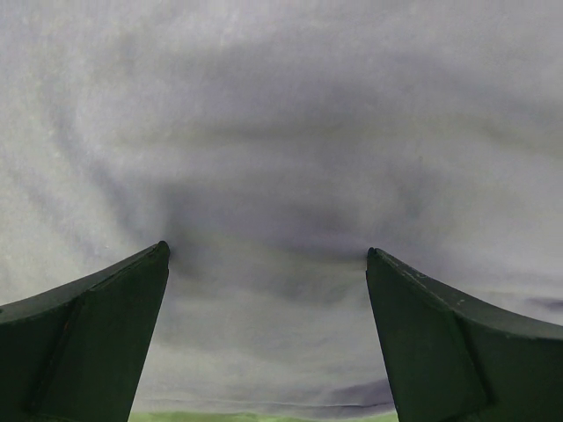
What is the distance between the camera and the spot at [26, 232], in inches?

5.7 inches

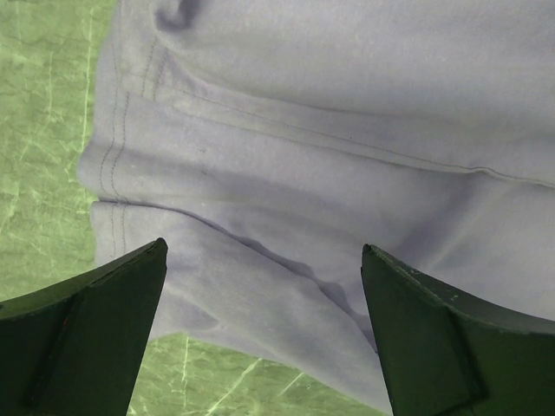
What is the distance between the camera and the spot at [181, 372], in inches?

9.9 inches

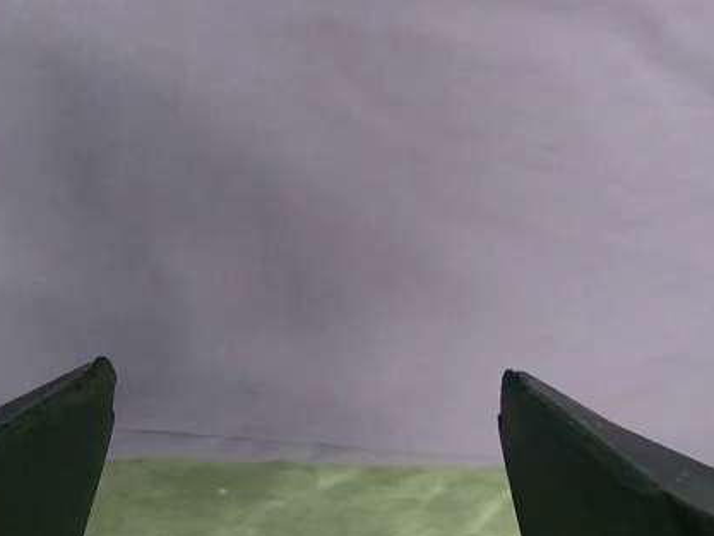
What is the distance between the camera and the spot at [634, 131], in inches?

10.1 inches

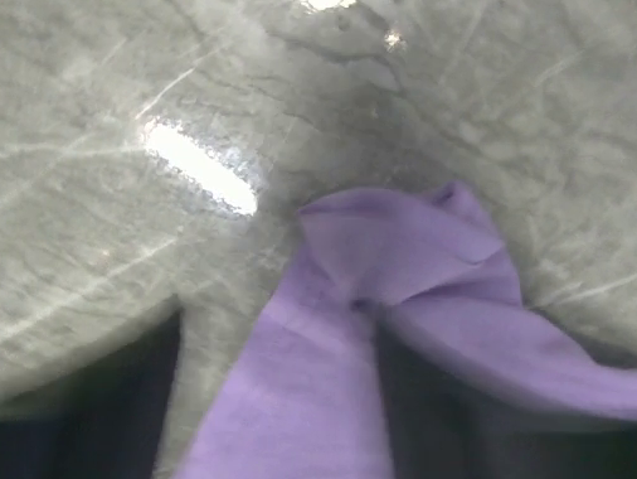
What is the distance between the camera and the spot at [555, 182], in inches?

7.6 inches

